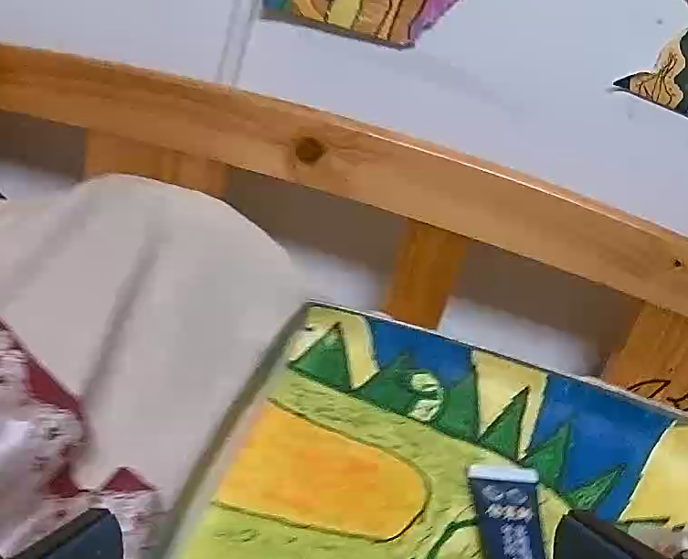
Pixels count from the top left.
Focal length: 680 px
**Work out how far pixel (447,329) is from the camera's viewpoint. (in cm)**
Approximately 52.7 cm

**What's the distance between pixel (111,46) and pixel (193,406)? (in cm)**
Approximately 34.3 cm

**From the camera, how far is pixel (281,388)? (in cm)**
Approximately 43.9 cm

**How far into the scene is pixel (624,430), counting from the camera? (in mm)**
Approximately 432 mm

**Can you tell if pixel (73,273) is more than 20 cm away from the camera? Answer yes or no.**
Yes

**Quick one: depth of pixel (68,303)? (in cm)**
Approximately 39.3 cm

